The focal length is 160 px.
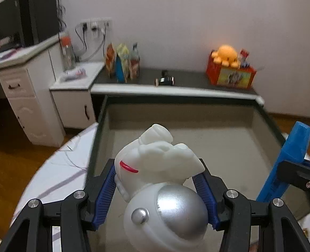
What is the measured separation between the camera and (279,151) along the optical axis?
0.683ft

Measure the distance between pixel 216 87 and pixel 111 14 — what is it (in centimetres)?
90.1

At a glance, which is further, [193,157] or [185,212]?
[193,157]

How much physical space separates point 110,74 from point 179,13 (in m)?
0.64

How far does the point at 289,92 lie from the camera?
4.194 ft

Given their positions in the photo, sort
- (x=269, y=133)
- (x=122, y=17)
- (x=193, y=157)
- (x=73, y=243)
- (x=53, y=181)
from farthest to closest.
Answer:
1. (x=122, y=17)
2. (x=269, y=133)
3. (x=53, y=181)
4. (x=193, y=157)
5. (x=73, y=243)

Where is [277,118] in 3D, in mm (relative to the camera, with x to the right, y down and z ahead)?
(1398, -71, 1497)

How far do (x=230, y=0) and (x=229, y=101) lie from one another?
107.4 cm

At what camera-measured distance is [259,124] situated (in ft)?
0.87

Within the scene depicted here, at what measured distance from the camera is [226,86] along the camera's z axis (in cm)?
106.8

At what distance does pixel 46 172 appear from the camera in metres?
0.20

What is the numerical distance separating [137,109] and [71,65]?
107.8 centimetres

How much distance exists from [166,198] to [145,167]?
18 millimetres

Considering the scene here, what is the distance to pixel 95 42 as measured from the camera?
3.473 feet

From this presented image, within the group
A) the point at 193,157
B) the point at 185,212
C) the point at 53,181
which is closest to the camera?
the point at 185,212

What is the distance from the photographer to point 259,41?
998 mm

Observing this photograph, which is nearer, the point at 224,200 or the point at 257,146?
the point at 224,200

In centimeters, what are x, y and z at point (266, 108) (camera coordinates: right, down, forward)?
(117.8, -17.1, 143.6)

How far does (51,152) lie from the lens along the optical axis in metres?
1.06

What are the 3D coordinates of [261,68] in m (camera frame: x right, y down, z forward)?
(0.929, -0.496, 1.156)

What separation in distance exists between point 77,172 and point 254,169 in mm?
268

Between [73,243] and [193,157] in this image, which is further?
[193,157]

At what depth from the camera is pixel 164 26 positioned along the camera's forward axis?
996mm
